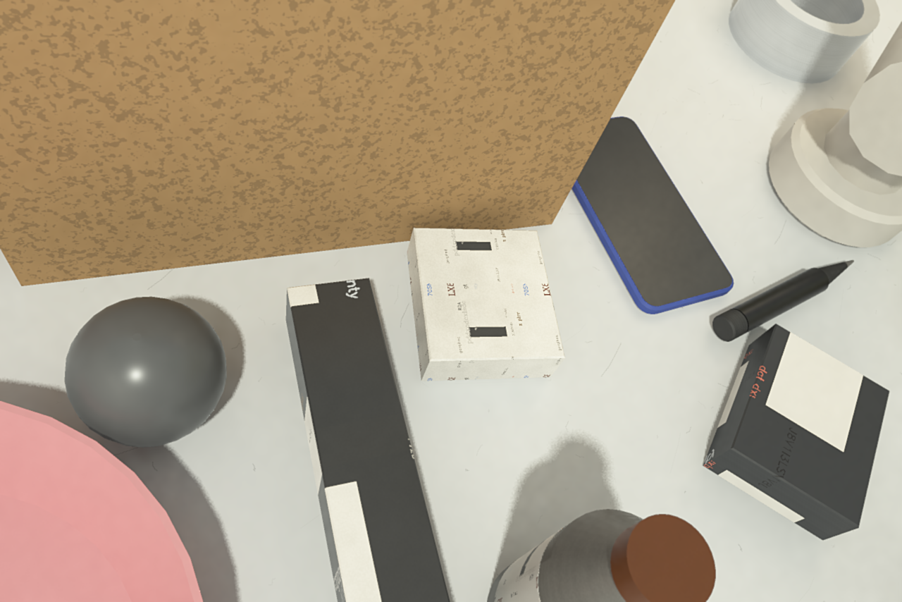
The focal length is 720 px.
The phone at (647, 223) is at a depth of 46.7cm.
The camera's distance to the marker at (775, 301) comes out to 44.4cm.
The box at (800, 433) sits 38.4cm from the camera.
The range from the camera to the point at (113, 263) is 37.1cm.
As far as I can tell, the point at (776, 3) is 55.9cm from the camera.
A string stretched from the point at (91, 366) to the point at (59, 497) would measure 6.3cm.
Comparing how far the point at (91, 366) and the point at (437, 238) are from the camera, the nearer is the point at (91, 366).
